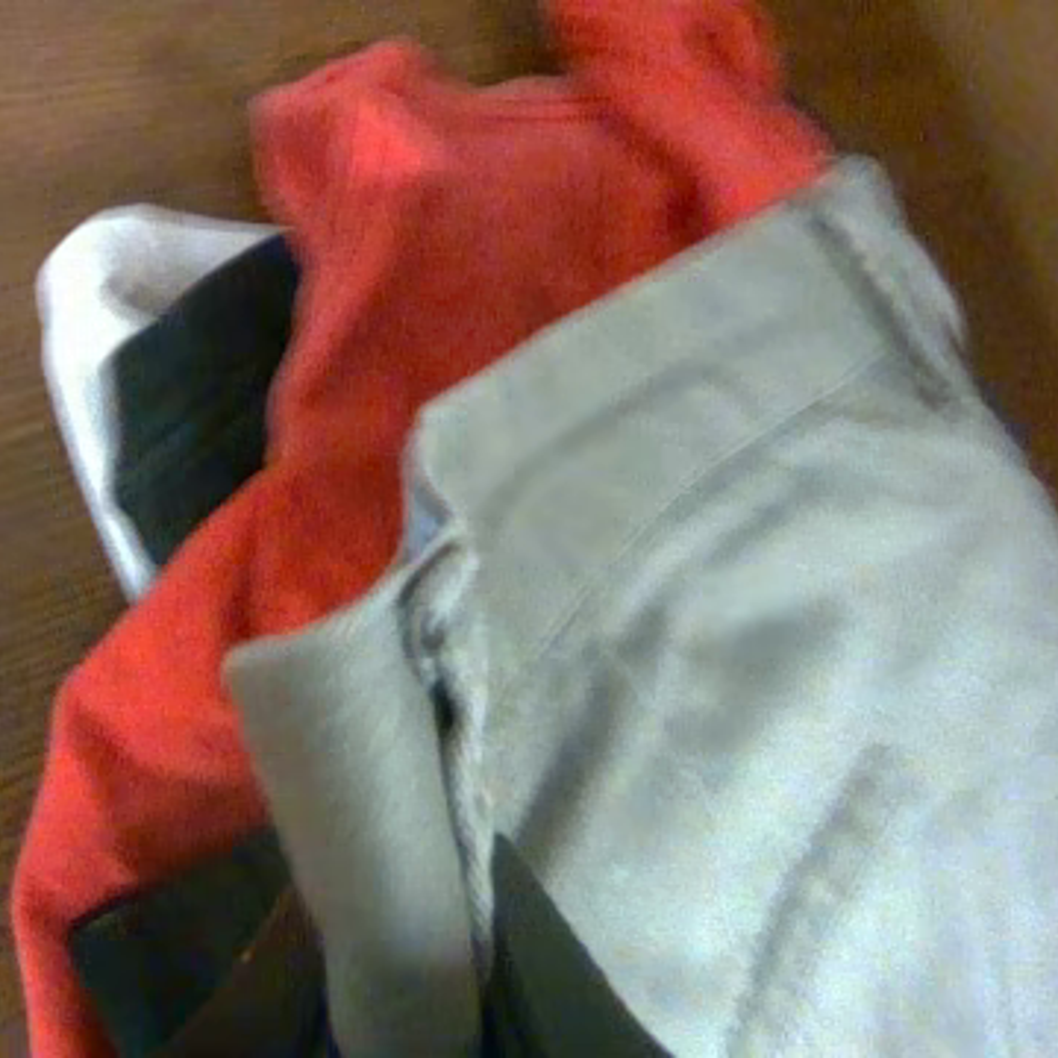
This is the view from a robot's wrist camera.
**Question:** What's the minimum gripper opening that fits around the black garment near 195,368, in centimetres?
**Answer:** 3.1 centimetres.

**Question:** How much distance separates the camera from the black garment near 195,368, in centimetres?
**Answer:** 18.6 centimetres.

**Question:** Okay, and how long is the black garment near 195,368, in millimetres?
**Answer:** 51 millimetres.

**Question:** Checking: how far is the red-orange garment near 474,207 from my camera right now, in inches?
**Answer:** 7.8 inches.

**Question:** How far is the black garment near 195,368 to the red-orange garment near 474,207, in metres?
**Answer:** 0.067 metres.

